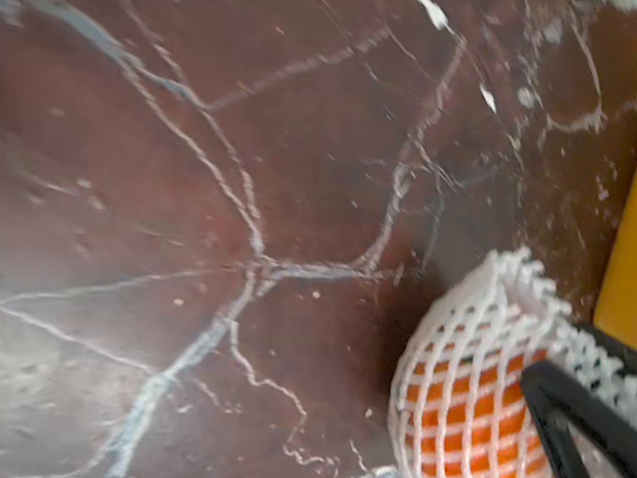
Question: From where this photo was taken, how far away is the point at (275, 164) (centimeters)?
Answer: about 18.9 cm

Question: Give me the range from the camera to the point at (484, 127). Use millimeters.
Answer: about 243 mm

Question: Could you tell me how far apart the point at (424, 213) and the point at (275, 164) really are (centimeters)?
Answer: about 7.7 cm

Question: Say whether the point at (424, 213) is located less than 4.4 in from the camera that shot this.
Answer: nope

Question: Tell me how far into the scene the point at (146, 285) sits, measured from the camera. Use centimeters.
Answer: about 17.9 cm

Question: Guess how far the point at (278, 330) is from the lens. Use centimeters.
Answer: about 21.5 cm

